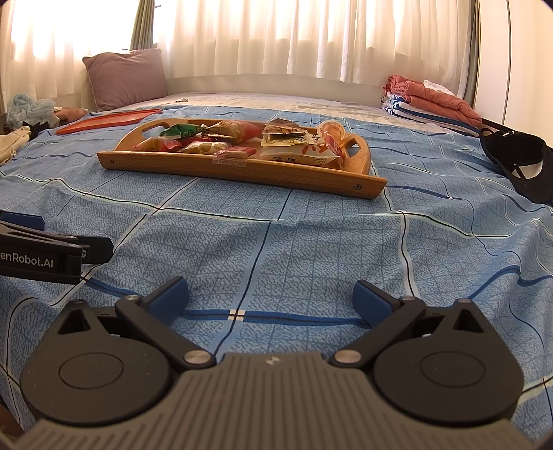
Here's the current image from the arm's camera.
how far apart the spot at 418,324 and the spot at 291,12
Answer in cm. That's roughly 179.5 cm.
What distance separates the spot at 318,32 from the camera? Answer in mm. Maybe 1298 mm.
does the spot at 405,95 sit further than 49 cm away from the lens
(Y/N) Y.
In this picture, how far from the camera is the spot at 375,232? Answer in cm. That's 19.2 cm.
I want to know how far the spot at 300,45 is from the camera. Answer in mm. 1365 mm, roughly.
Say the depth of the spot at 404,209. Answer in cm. It's roughly 25.5 cm from the lens.
